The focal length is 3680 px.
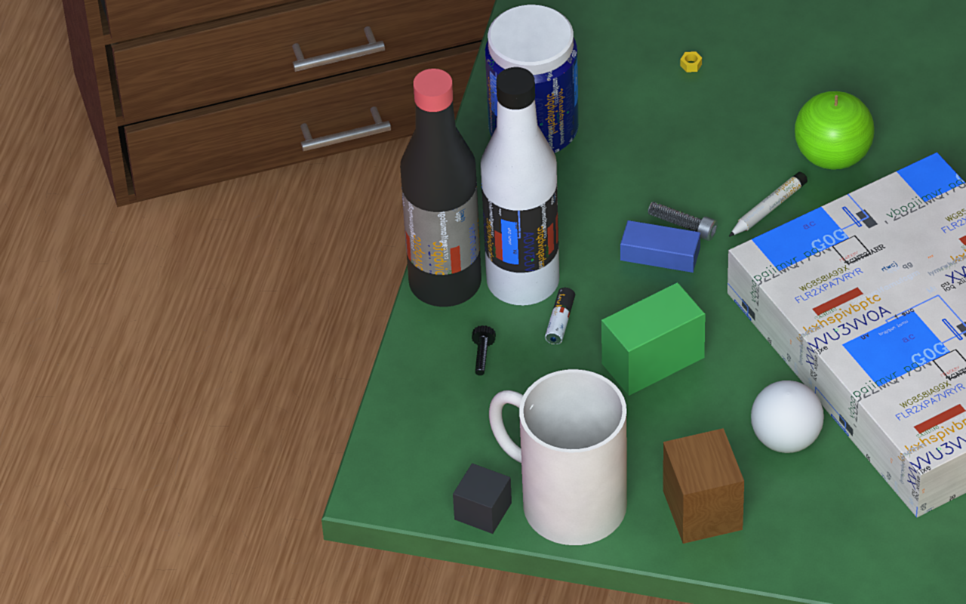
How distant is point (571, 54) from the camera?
3.050m

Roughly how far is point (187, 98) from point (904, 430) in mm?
1398

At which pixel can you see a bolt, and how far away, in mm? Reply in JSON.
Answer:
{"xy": [482, 341], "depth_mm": 2962}

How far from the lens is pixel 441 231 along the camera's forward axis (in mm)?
2934

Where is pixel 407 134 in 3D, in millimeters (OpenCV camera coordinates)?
(-86, -190, 4194)

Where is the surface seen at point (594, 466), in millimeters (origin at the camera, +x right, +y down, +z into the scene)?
(84, 124, 2772)

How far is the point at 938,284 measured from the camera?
293.1cm

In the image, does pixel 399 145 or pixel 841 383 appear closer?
pixel 841 383

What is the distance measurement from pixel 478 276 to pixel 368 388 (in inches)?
5.42

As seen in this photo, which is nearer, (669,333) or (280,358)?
(669,333)

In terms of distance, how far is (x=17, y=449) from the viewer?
391.6 centimetres

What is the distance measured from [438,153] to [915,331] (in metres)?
0.401

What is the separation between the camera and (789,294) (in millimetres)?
2929

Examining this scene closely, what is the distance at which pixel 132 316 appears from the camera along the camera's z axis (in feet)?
13.232

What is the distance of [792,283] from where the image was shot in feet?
9.634

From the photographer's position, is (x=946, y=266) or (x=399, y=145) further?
(x=399, y=145)

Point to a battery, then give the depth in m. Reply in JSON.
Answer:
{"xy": [560, 315], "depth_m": 2.975}

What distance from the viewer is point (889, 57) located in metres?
3.173

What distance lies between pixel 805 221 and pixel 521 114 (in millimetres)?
274
